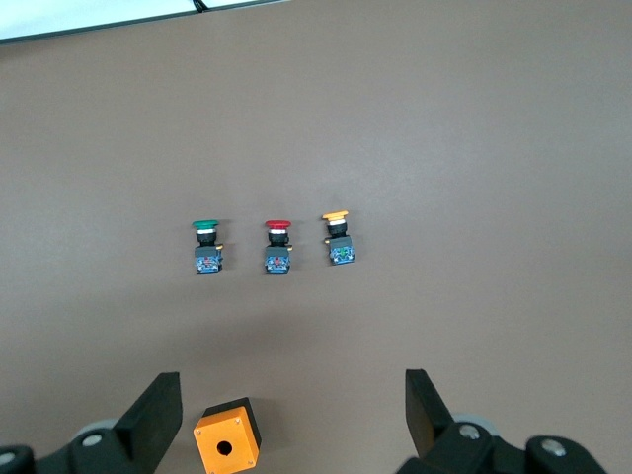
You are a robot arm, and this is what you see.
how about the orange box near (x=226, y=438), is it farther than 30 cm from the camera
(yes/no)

yes

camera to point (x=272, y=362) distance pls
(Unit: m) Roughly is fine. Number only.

0.60

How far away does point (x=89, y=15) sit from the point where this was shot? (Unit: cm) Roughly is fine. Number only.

57

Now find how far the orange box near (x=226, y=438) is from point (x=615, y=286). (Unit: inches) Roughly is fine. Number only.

25

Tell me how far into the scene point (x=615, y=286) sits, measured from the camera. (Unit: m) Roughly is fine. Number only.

0.59

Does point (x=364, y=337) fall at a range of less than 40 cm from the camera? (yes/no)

no

